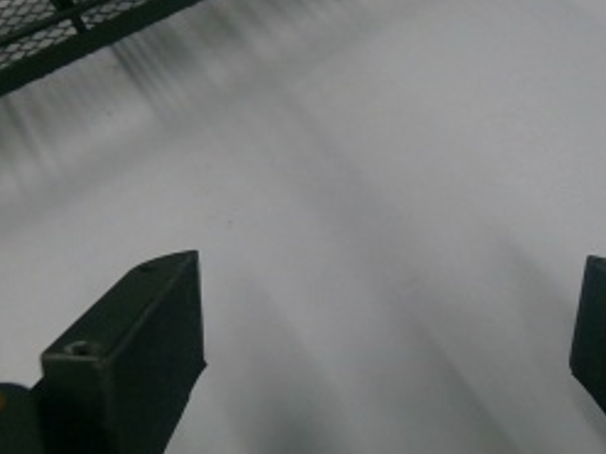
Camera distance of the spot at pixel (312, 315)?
135mm
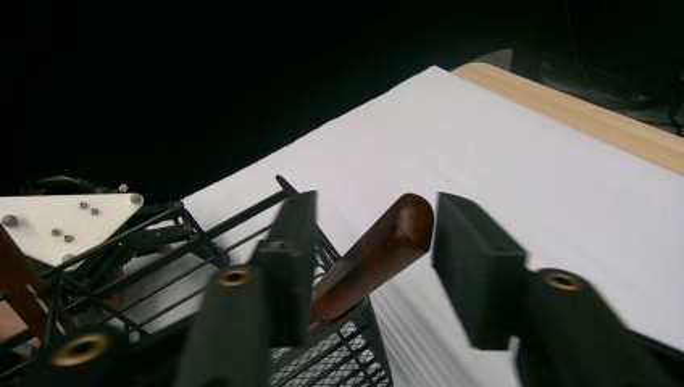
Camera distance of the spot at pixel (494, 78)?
479mm
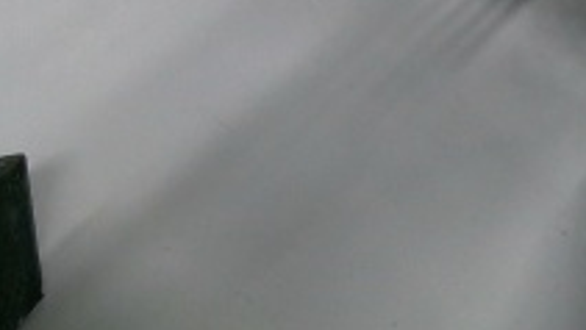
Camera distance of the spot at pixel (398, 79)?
130mm
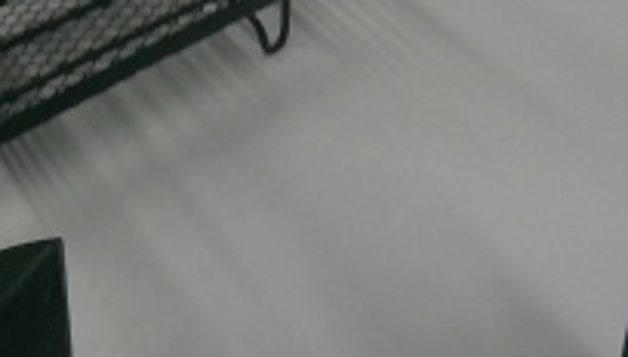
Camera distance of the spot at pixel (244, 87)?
211mm
